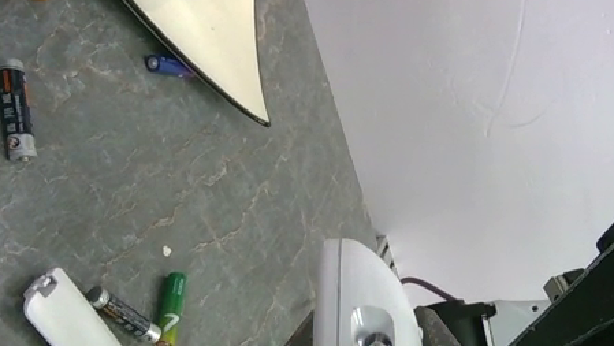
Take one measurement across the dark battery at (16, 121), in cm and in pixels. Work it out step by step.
True size ≈ 4.2 cm
Edges: (7, 61), (22, 161)
Apparent size = √((22 − 7)² + (161 − 61)²) = 101 px
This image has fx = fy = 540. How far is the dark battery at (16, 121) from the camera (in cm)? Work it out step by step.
Depth = focal length × true size / apparent size = 540 × 4.2 / 101 = 22.5 cm
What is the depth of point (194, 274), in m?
0.33
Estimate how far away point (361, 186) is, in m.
0.79
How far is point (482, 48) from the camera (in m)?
0.70
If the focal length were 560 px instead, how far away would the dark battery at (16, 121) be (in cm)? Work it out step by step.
Depth = focal length × true size / apparent size = 560 × 4.2 / 101 = 23.3 cm
